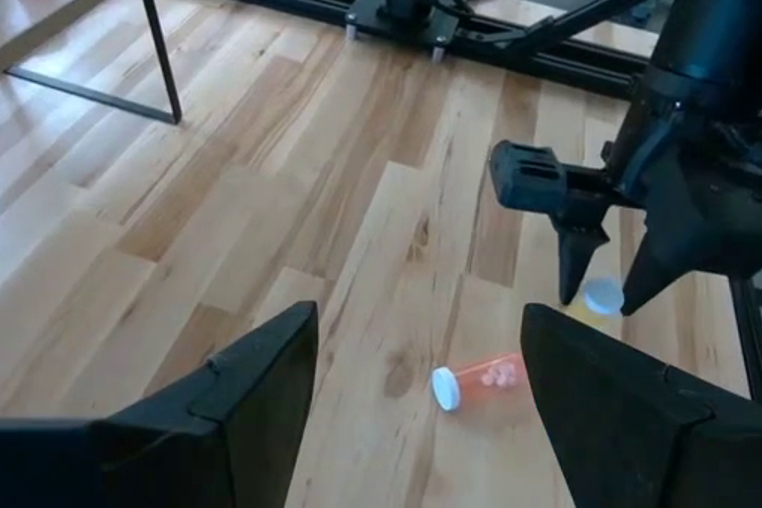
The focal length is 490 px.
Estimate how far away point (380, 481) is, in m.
0.292
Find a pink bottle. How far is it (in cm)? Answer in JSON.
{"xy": [467, 382], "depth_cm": 33.5}
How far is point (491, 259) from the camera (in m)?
0.401
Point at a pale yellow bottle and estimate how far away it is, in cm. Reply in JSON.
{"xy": [594, 306], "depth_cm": 31.5}
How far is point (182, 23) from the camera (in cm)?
56.0
